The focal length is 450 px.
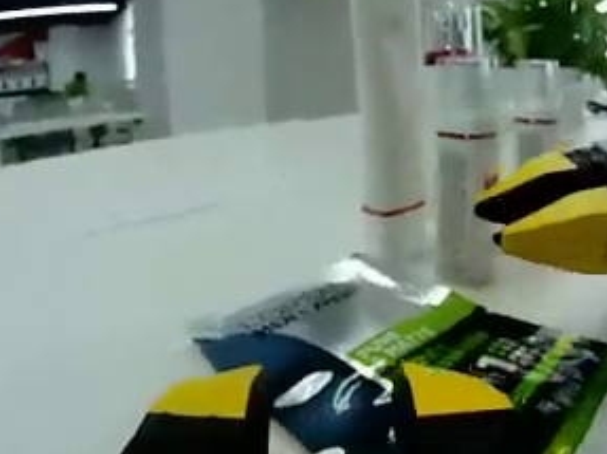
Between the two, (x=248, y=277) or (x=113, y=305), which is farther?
(x=248, y=277)

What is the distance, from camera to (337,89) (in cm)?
336.8

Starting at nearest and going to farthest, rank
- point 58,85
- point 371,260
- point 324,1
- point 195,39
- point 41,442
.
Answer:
1. point 41,442
2. point 371,260
3. point 195,39
4. point 324,1
5. point 58,85

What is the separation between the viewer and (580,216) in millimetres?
129

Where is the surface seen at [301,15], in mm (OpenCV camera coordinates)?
(-29, -1767, 3485)

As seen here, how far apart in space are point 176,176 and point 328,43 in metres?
3.089

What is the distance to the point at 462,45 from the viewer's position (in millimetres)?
298

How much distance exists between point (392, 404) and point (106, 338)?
0.141 meters

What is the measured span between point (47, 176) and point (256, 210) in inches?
16.34

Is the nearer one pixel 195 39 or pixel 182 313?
pixel 182 313

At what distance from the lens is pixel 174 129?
260.3 centimetres

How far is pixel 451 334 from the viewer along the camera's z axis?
18.8 centimetres

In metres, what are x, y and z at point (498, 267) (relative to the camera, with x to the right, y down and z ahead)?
(0.117, 0.027, 0.256)

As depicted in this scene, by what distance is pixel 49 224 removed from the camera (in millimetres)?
386

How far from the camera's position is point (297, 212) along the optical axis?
1.282 feet

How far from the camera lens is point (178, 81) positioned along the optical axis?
2.543 metres

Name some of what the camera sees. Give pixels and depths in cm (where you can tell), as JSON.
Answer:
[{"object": "silver sachet", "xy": [288, 309], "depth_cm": 22.2}, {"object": "tall white tube", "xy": [388, 129], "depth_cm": 25.0}, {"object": "green-and-black sachet", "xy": [481, 374]}]

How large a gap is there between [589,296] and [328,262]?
158mm
